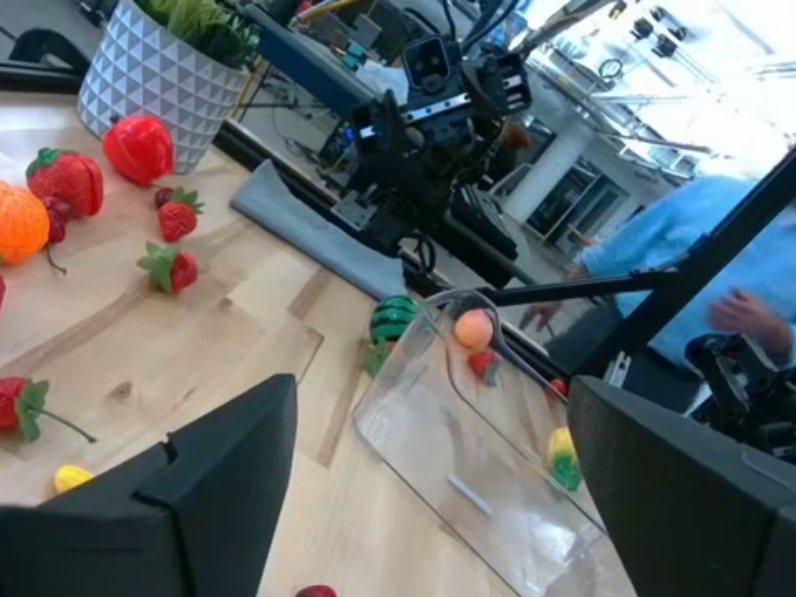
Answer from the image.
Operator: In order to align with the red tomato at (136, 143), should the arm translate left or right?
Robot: Looks like left.
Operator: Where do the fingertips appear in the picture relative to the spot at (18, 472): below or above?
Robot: The fingertips appear above the spot at (18, 472) in the picture.
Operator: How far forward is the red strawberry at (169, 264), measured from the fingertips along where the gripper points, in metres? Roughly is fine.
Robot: Around 0.22 m forward.
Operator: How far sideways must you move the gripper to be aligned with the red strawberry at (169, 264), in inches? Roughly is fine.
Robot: Around 6 in left.
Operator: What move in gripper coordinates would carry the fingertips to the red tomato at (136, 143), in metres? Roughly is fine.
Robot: The gripper should go 0.20 m left, 0.03 m up and 0.32 m forward.
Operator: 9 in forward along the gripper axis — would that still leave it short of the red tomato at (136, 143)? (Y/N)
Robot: Y.
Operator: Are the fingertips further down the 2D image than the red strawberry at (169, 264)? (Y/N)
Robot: Y.
